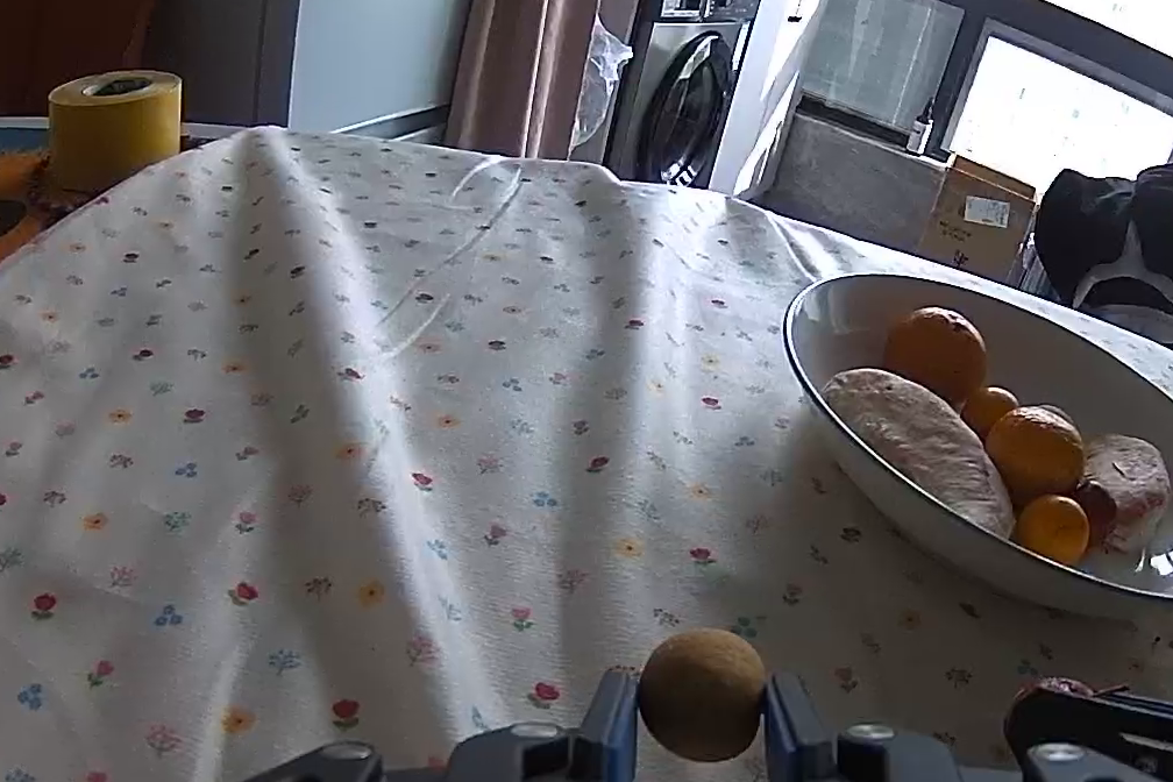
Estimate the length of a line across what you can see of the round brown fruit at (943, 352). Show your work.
Real size ≈ 4.3 cm
Edges: (893, 325), (985, 375)
Size in pixels = sqrt((985 - 893)^2 + (375 - 325)^2) = 105 px
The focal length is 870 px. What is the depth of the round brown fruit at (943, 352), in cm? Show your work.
Depth = focal length * real size / size in pixels = 870 * 4.3 / 105 = 35.6 cm
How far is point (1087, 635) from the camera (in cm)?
26.7
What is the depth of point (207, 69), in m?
0.792
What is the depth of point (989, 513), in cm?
27.1
